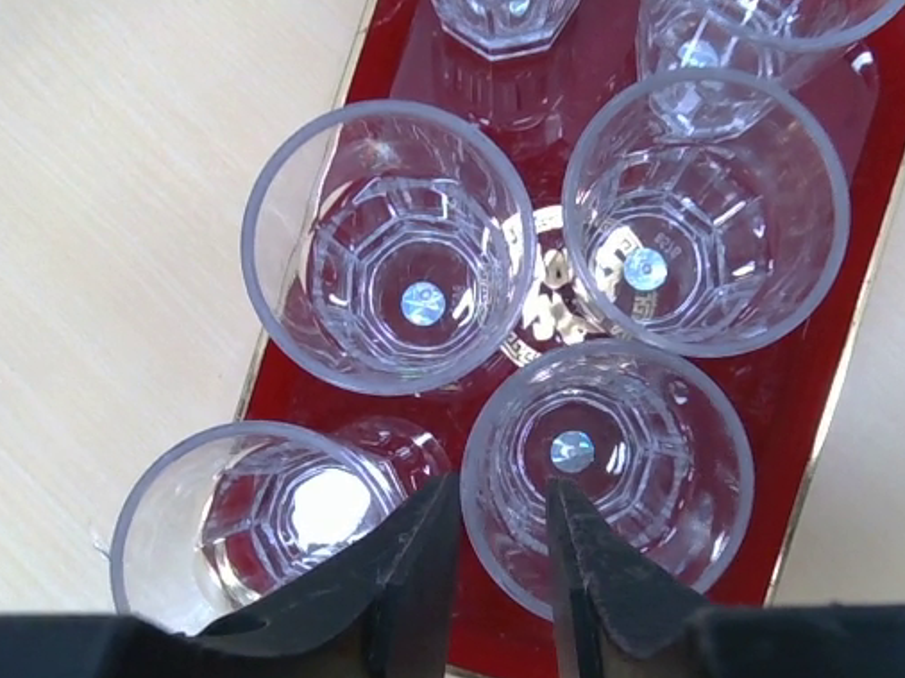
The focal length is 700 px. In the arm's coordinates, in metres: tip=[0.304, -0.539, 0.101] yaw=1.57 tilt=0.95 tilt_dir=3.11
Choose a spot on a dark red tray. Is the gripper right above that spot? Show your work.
Dark red tray: at (868, 99)
Where the gripper would land: (502, 478)
Gap right in the picture ≈ 0.118 m
Gap up in the picture ≈ 0.121 m
Picture right, in the arm's axes = (cos(yaw), sin(yaw)) = (cos(1.57), sin(1.57)) = (0.001, 1.000)
Picture up, in the arm's axes = (-sin(yaw), cos(yaw)) = (-1.000, 0.001)
Move = gap right · picture right + gap up · picture up = 0.118 · (0.001, 1.000) + 0.121 · (-1.000, 0.001) = (-0.121, 0.118) m
Goal = tip + move = (0.304, -0.539) + (-0.121, 0.118) = (0.183, -0.421) m
Distance to move = √((-0.121)² + 0.118²) = 0.169 m
Lined up (within 0.02 m)? 0.169 ≥ 0.02, so no
